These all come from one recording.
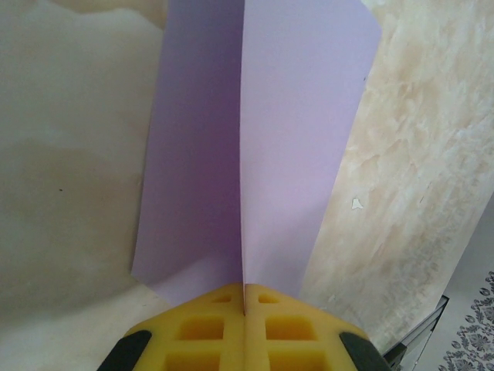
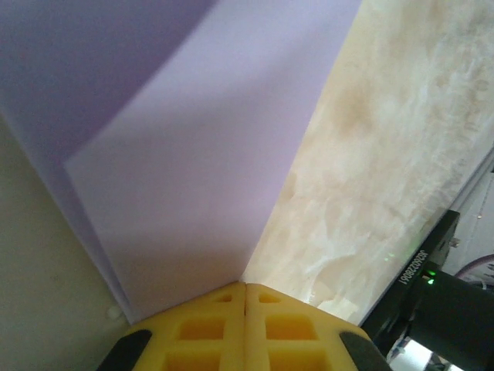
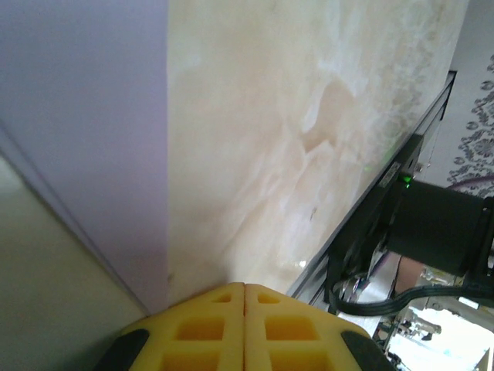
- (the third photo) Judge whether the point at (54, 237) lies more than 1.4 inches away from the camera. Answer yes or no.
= Yes
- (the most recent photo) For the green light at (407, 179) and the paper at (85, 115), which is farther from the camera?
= green light
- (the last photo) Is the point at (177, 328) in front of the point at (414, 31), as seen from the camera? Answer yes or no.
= Yes
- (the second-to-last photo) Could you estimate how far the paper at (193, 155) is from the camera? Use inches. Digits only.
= 2.7
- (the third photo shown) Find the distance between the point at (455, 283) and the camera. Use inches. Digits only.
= 8.5
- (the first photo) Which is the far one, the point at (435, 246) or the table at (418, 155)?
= point at (435, 246)
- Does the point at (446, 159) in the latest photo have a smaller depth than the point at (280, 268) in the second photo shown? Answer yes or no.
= No
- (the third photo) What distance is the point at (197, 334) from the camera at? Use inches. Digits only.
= 2.8
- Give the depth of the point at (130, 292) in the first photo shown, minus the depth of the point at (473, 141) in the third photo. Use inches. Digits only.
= -14.1
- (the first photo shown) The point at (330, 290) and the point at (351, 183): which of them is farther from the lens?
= point at (330, 290)
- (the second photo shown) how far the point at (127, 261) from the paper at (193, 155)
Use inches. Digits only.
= 1.1
